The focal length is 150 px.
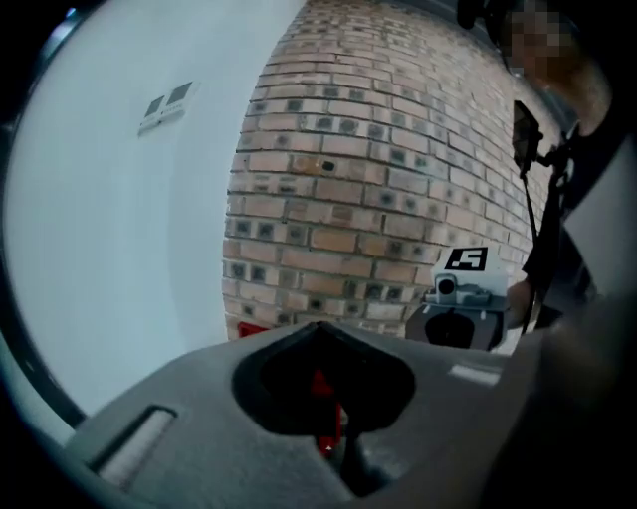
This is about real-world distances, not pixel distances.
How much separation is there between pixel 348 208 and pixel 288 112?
31.3 centimetres

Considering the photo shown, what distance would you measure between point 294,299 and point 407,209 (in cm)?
37.7

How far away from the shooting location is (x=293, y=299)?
0.389 meters

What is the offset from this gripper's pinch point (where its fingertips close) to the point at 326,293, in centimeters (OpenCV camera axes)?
(1.3, 5.8, 27.1)

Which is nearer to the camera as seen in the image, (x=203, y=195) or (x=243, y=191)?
(x=203, y=195)

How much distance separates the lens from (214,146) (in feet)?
0.917

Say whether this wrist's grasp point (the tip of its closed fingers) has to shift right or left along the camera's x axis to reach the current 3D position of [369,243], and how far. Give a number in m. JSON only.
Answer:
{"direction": "right", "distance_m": 0.117}

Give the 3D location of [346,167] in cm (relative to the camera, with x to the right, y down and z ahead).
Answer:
(6.7, -20.2, 33.2)

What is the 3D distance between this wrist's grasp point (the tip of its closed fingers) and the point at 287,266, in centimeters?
28.1

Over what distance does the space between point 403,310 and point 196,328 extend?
0.564 metres

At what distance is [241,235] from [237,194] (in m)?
0.110

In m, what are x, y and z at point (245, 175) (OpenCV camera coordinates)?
(-0.193, -0.199, 0.348)

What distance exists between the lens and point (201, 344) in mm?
315

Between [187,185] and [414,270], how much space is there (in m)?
0.586

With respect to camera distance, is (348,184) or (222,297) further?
(222,297)

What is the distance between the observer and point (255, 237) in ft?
1.214

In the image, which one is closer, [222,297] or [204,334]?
[204,334]

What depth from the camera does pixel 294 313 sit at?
0.395 meters

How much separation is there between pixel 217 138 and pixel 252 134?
0.095 metres

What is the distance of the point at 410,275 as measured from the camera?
14.28 inches

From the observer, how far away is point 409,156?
0.316m

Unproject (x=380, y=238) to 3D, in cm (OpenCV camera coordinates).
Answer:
(15.2, -3.2, 35.3)

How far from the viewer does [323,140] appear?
32.4 cm

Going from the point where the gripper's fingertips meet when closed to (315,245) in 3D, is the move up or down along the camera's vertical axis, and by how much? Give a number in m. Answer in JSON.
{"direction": "up", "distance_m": 0.068}

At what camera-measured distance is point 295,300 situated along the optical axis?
1.277 ft
